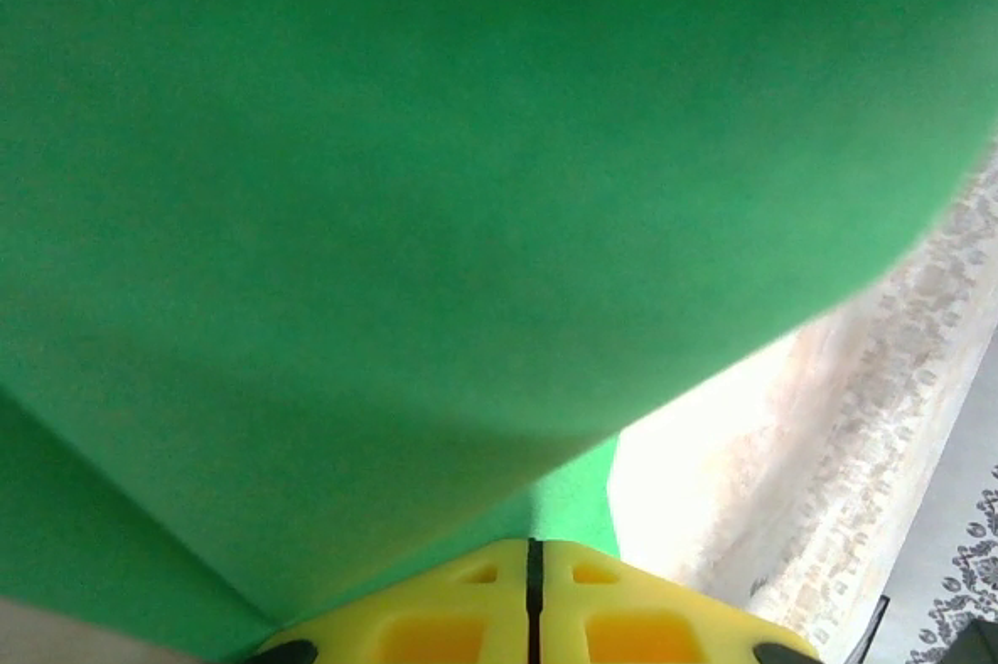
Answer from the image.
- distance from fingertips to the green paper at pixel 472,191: 2 inches
